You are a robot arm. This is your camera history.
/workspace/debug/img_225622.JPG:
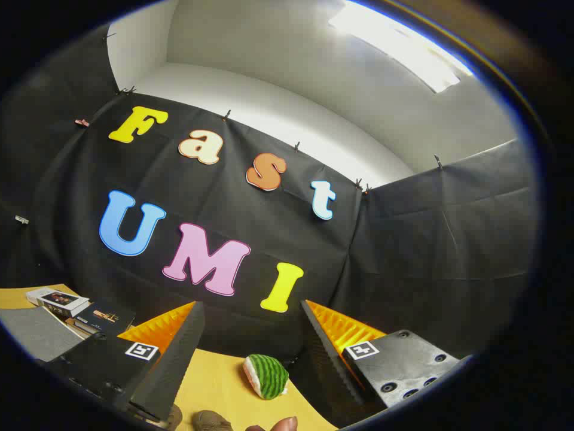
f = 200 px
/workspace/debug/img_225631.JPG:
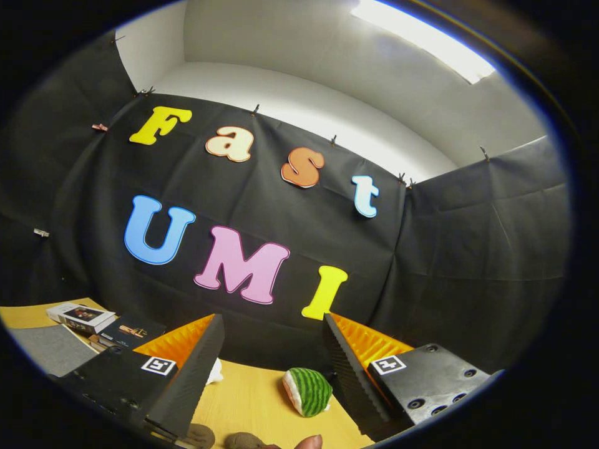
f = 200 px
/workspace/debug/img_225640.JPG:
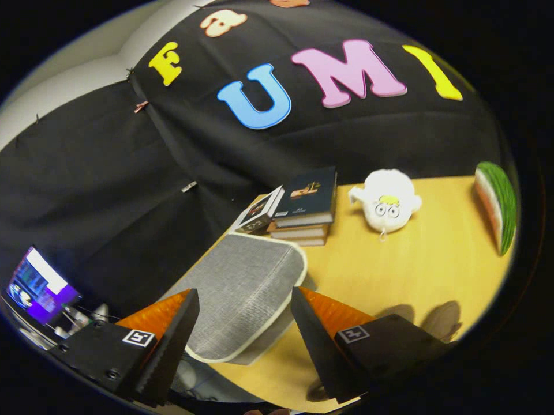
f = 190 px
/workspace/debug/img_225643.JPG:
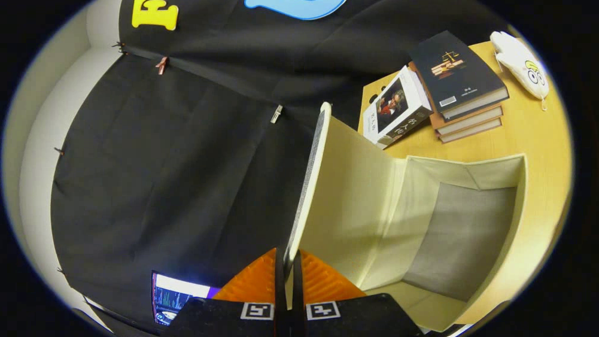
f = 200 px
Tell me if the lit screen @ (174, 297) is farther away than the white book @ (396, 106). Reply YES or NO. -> YES.
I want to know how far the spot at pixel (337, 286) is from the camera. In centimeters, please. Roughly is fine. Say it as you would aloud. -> Nine centimetres.
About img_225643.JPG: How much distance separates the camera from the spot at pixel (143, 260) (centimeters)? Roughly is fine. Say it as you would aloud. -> Sixty-four centimetres.
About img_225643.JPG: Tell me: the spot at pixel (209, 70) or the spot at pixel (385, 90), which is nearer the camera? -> The spot at pixel (385, 90).
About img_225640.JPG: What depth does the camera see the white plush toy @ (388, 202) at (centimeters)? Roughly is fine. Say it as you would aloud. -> Forty-two centimetres.
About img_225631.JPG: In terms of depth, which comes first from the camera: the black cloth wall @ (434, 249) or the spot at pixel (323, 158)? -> The black cloth wall @ (434, 249).
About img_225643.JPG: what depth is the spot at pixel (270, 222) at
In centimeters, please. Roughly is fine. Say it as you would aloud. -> Ninety-one centimetres.
